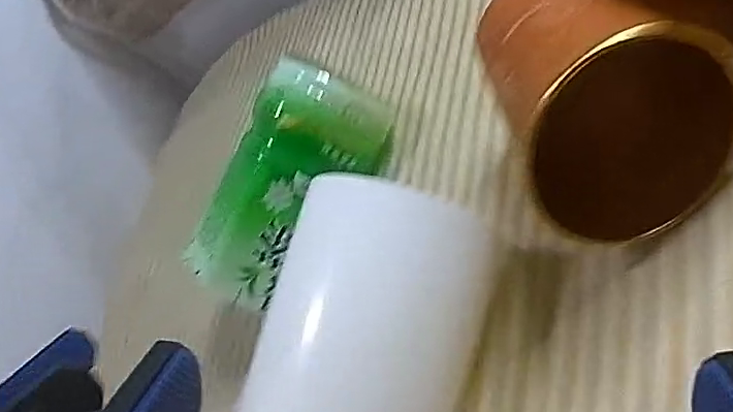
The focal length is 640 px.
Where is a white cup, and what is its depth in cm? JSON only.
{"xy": [375, 313], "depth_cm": 18.5}
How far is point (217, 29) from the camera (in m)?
0.586
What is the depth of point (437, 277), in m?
0.193
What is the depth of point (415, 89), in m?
0.332
